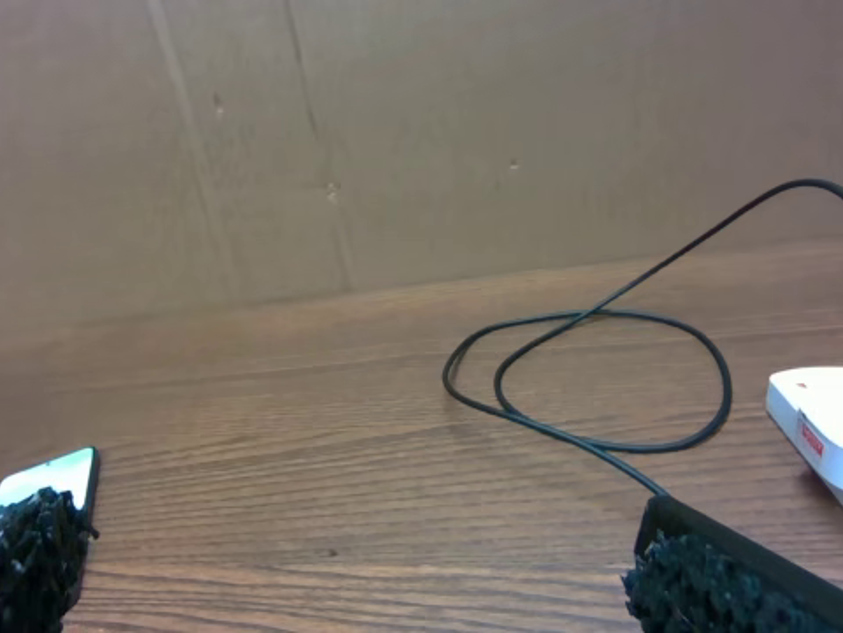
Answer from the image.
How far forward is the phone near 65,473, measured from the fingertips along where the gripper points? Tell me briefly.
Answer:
Approx. 268 mm.
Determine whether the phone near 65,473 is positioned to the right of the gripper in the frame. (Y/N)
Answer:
N
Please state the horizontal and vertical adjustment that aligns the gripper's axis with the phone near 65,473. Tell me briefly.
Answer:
Move the gripper 228 mm left and 219 mm down.
